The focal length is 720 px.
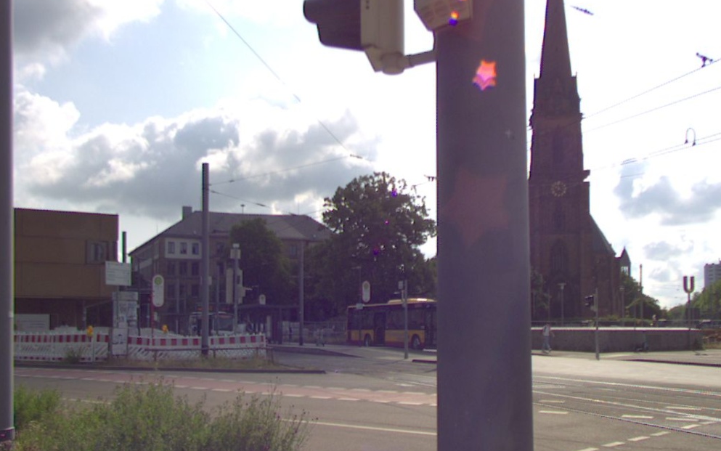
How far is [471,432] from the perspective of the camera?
967 centimetres

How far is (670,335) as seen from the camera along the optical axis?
42.1 meters

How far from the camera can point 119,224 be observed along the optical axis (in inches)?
1592

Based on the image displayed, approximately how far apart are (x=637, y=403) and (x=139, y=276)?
16008mm

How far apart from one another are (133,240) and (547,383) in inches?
1270

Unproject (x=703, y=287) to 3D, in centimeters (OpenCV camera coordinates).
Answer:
(2043, 368, 4350)

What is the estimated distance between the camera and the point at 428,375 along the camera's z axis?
68.3 feet

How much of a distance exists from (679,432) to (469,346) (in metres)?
27.6

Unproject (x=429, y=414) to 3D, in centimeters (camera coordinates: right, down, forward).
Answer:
(113, 300, 1160)

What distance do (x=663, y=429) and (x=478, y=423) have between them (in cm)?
254

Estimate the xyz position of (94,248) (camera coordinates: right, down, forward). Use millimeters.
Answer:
(-14745, 1244, 39875)

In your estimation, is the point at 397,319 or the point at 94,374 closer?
the point at 94,374

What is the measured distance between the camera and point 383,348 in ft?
126

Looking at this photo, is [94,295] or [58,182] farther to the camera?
[94,295]

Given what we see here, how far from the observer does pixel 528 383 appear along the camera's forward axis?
18041 millimetres

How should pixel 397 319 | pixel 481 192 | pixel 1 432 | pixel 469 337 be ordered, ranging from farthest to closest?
pixel 397 319
pixel 469 337
pixel 481 192
pixel 1 432

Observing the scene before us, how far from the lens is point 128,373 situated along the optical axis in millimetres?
19859

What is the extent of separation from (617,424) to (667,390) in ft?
21.3

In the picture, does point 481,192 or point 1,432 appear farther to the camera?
point 481,192

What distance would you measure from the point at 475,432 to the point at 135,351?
1596 cm

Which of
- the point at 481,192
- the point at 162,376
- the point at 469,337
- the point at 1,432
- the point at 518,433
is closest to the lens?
the point at 1,432

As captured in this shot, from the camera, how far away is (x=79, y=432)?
745 centimetres

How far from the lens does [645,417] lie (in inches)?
441
